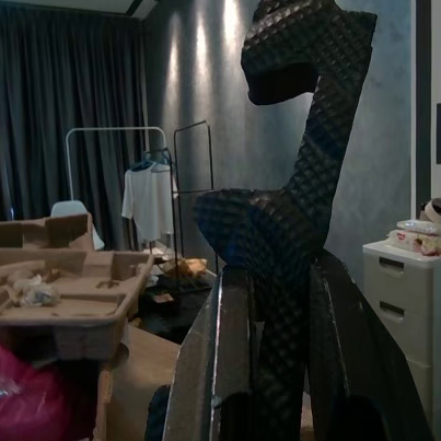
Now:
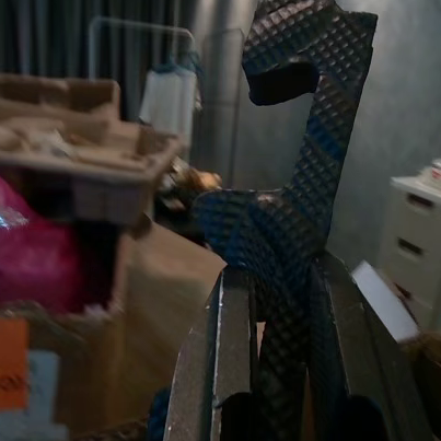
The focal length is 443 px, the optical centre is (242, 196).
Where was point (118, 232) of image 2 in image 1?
[98, 367]
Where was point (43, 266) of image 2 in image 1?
[33, 413]
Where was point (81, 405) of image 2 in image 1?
out of view
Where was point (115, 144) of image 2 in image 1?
[92, 274]
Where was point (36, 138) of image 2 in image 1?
[20, 286]
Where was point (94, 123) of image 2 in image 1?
[73, 255]
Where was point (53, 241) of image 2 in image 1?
[40, 387]
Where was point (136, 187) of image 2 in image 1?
[108, 326]
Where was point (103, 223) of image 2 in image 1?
[84, 361]
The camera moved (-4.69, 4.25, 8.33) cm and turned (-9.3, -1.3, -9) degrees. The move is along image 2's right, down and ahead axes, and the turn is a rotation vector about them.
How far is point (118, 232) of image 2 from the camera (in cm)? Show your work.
Same point in image 1: (98, 367)
Lens distortion: small
Corrected for the turn = (98, 367) rotated by (9.3, 1.3, 9) degrees = (97, 266)
Shift in y = 266 - 232 = 34 px
Pixels from centre = 266 - 196 = 70 px
Depth = (focal length · move down - pixels from centre · move ahead) / shift = (443 · 4.25 - 70 · 8.33) / 34 = (1882.75 - 583.1) / 34 = 1299.65 / 34 = 38.2 cm
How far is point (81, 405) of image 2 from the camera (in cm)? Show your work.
Same point in image 1: out of view, so can't triangulate
Estimated depth ≈ 25.6 cm
